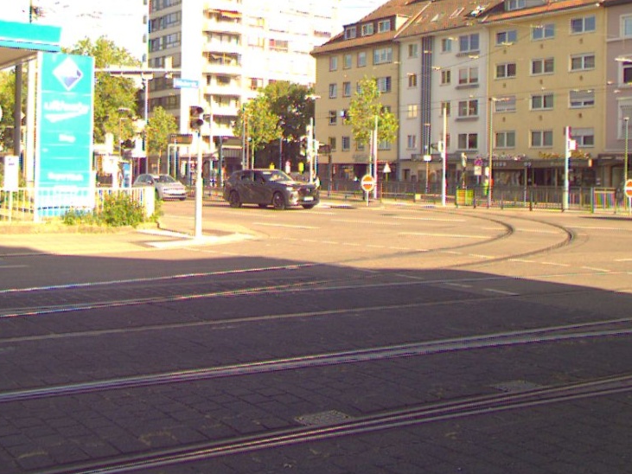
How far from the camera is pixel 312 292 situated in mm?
9515

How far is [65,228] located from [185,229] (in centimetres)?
272

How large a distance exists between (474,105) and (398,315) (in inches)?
2756

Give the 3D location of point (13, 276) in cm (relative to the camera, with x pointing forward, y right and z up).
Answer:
(998, -367, -48)

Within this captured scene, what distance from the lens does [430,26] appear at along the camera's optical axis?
78.2 metres

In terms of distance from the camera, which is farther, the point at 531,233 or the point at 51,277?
the point at 531,233

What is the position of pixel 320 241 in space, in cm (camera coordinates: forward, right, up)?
(1660, 3, -8)

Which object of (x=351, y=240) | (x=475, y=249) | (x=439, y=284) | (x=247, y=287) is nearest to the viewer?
(x=247, y=287)

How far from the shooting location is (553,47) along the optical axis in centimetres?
6979

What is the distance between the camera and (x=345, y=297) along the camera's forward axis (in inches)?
367

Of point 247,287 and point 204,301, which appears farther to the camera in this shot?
point 247,287

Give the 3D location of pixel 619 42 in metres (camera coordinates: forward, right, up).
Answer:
(65.68, 21.83, 13.81)

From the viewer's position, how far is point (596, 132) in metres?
67.5

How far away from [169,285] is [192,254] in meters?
3.73

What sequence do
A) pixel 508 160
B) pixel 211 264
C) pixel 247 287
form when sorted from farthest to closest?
pixel 508 160, pixel 211 264, pixel 247 287

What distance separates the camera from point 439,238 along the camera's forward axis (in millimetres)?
18013

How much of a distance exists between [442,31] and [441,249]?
66.3 metres

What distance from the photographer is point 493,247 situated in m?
15.8

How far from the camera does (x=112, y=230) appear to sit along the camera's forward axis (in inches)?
710

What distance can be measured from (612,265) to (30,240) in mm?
9915

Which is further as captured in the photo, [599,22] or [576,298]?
[599,22]

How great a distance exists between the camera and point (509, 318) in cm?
829

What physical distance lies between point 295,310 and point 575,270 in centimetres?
564
